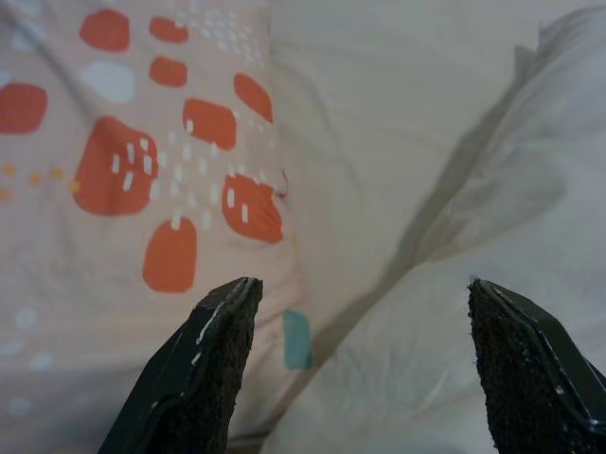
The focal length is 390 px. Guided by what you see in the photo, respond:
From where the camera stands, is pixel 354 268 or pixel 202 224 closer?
pixel 202 224

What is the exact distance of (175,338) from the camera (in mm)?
84

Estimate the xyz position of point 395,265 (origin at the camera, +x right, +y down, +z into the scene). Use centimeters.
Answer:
(9.0, 3.8, 39.6)

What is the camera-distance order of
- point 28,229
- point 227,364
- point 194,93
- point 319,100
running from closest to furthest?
point 227,364
point 28,229
point 194,93
point 319,100

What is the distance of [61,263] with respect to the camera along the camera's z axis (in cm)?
25.8

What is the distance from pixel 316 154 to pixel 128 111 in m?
0.225

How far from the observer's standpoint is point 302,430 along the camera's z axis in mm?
255

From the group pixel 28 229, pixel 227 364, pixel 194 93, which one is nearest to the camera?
pixel 227 364

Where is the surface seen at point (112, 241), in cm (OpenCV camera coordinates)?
(-14.0, 1.0, 27.5)

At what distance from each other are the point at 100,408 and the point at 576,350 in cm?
27.0

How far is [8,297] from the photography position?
239 mm

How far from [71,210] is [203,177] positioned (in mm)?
101

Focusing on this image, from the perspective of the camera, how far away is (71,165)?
29.2 cm

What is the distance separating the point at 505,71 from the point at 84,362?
1.970 feet

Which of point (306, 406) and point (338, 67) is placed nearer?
point (306, 406)

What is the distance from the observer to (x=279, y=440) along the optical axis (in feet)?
0.882

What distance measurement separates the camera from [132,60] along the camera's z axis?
1.214 ft

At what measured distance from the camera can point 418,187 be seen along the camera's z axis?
44.7 centimetres

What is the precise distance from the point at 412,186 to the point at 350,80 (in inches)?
8.13

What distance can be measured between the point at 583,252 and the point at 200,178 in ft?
0.910

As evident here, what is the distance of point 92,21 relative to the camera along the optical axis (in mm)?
388

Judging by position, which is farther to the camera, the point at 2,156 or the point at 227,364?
the point at 2,156

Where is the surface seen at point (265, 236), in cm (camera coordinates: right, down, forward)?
(-3.7, 0.8, 34.0)
